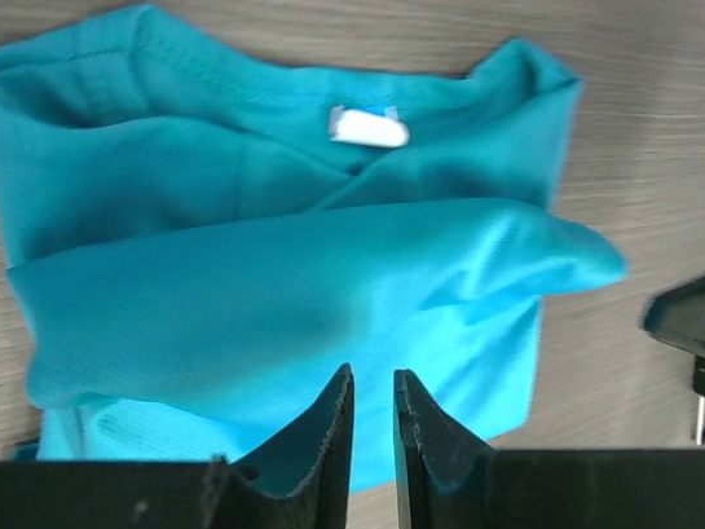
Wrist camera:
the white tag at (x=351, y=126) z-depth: 184 millimeters
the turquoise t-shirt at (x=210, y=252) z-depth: 150 millimeters
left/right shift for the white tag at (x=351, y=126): left by 9 millimeters
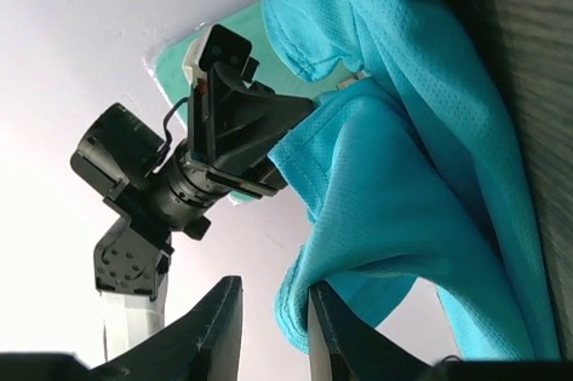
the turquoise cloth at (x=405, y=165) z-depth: 157 millimeters
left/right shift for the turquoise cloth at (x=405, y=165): right by 44 millimeters
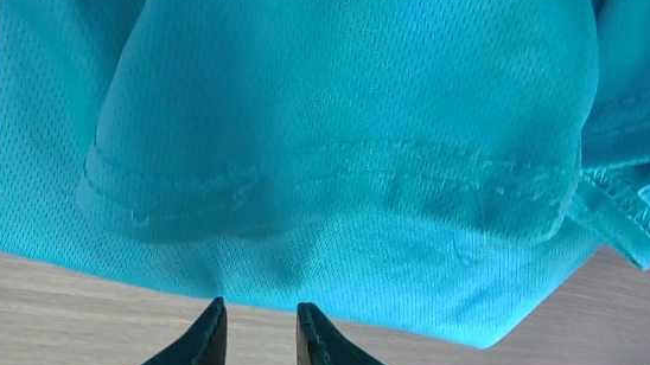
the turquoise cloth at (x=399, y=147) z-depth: 109 millimeters
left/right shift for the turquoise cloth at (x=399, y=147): right by 32 millimeters
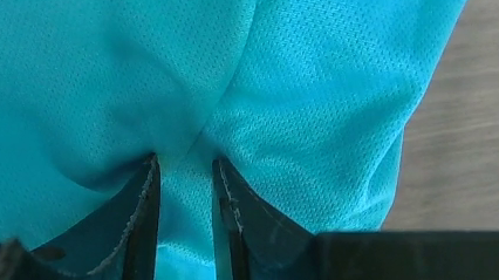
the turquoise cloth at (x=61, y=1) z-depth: 128 millimeters
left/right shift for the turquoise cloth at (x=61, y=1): left by 35 millimeters
